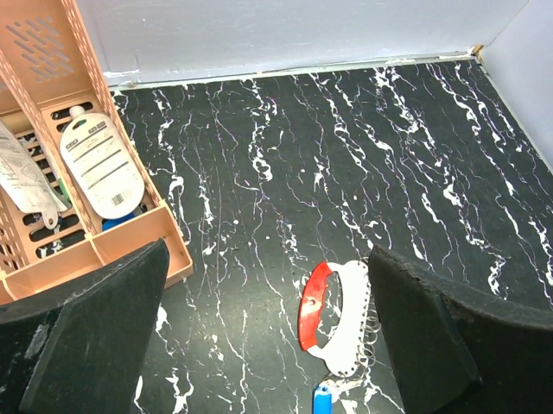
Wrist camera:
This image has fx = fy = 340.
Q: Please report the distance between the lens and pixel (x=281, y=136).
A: Pixel (x=281, y=136) sits about 54.7 cm away.
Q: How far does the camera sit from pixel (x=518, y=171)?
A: Approximately 61.2 cm.
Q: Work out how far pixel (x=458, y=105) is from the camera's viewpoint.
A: It's roughly 65.6 cm from the lens.
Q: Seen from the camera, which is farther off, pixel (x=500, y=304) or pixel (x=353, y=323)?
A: Pixel (x=353, y=323) sits farther back.
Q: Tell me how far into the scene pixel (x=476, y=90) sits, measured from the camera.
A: That's 68.6 cm.
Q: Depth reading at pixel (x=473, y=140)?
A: Looks like 62.4 cm.
